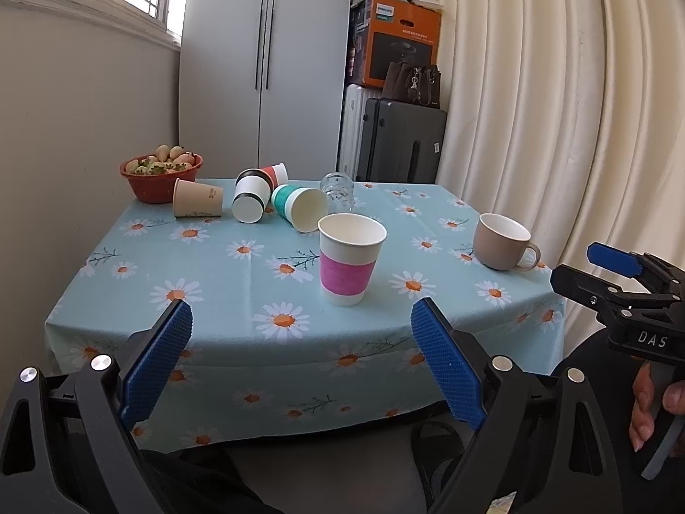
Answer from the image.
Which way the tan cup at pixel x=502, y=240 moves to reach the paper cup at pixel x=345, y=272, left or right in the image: left.
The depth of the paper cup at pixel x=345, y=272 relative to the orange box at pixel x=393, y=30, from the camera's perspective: closer.
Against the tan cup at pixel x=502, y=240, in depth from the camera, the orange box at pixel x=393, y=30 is farther.
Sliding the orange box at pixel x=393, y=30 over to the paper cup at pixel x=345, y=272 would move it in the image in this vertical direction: down.
